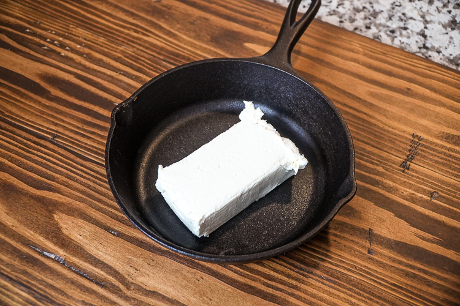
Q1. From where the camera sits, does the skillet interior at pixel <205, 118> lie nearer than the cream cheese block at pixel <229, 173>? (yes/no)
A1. No.

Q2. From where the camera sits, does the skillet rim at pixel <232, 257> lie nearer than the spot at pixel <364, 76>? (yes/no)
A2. Yes.

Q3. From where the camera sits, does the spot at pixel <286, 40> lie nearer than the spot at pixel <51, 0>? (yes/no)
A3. Yes.

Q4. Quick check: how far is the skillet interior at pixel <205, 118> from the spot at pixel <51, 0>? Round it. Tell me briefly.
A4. It's about 22 centimeters.

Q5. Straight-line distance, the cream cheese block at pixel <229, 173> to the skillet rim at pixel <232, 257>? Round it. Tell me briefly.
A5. Approximately 8 centimeters.

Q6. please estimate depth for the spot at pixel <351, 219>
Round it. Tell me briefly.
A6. Roughly 43 centimeters from the viewpoint.

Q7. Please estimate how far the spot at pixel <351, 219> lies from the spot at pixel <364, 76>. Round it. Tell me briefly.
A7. 16 centimeters

